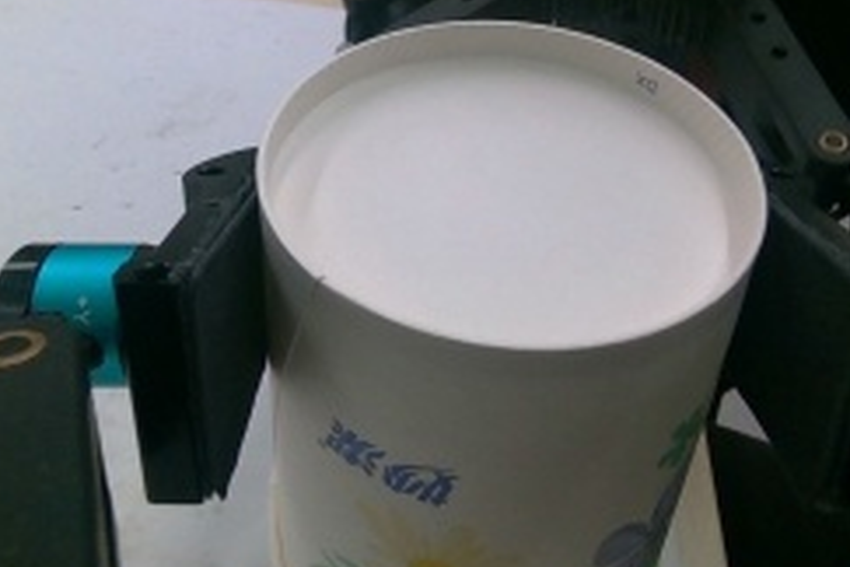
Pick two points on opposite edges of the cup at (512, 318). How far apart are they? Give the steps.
True size ≈ 5.2 cm
Endpoints: (271, 318), (736, 318)
Apparent size = 736 − 271 = 465 px
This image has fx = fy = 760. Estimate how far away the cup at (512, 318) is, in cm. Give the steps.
Depth = focal length × true size / apparent size = 760 × 5.2 / 465 = 8.5 cm
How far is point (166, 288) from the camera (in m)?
0.074
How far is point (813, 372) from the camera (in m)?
0.082
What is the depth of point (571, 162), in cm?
9.5
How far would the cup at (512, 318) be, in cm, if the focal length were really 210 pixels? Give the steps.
Depth = focal length × true size / apparent size = 210 × 5.2 / 465 = 2.3 cm
